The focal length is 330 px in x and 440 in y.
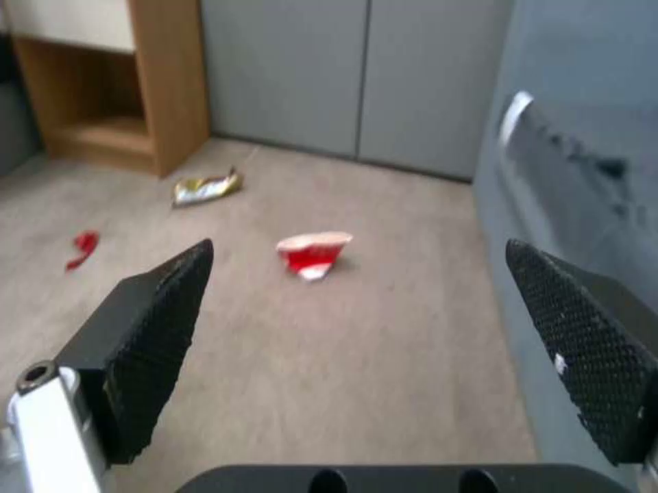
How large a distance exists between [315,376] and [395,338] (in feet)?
0.54

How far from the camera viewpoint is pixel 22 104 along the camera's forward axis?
3.190 ft

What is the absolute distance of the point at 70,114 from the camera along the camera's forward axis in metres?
1.08

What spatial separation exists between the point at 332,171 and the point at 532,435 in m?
0.78

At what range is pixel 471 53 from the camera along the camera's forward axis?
95.1 cm

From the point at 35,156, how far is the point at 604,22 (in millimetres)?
1558

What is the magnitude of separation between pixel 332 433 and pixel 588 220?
15.86 inches

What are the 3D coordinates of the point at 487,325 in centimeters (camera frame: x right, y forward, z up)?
(31.7, 66.2, -11.8)

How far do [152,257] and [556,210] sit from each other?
0.79 metres

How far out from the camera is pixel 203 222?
86.4 centimetres

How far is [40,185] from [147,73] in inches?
15.74

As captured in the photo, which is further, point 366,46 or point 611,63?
point 366,46

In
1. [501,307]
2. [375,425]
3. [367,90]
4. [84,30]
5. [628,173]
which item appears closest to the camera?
[628,173]

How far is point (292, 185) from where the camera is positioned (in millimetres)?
1019

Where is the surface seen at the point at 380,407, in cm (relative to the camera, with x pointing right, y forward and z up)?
(8.0, 52.2, -18.9)

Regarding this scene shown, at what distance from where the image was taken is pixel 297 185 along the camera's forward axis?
102.1 centimetres

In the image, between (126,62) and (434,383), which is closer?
(434,383)

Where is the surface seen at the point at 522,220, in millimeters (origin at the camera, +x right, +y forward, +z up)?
(355, 606, 37)

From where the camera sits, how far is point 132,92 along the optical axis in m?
1.22

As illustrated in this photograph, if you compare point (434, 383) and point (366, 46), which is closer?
point (434, 383)

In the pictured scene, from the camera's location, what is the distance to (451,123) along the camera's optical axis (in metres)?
1.05

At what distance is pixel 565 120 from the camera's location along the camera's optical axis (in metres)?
0.53

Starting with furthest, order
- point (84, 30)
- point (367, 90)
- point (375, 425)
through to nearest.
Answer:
point (367, 90)
point (84, 30)
point (375, 425)
